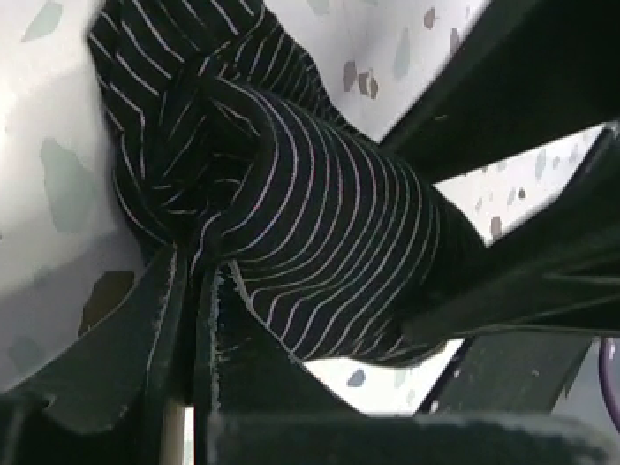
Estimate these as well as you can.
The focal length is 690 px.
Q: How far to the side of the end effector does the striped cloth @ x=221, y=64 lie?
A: My estimate is 0.5 centimetres right.
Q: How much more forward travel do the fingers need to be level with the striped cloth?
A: Roughly 3.9 centimetres ahead of the tips.
